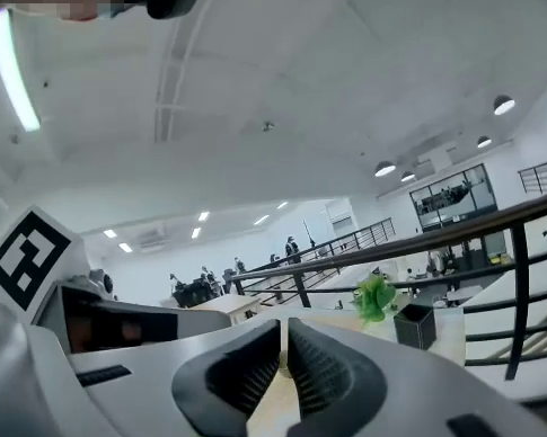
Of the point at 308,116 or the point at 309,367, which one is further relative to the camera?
the point at 308,116

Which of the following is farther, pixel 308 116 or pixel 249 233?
pixel 249 233

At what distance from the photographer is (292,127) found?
132.00 inches

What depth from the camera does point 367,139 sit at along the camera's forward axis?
3.943 meters

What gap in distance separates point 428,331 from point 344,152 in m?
4.828

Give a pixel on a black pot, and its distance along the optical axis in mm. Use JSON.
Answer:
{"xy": [415, 326], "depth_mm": 299}

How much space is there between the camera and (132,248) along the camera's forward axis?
4.821 m

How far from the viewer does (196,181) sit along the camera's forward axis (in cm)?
270.6

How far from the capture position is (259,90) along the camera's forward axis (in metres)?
2.358

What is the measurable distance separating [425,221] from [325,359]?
747.9 cm

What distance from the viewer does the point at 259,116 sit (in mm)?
2909

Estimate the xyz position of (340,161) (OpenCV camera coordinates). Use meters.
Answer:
(1.843, -1.630, 4.529)

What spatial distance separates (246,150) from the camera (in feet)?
10.399

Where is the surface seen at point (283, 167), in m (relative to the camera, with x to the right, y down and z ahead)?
(0.210, -1.097, 3.598)

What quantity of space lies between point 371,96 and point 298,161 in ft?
6.798

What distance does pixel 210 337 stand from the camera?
72 mm

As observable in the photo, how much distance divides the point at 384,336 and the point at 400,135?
537.6 centimetres

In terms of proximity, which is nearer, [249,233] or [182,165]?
[182,165]
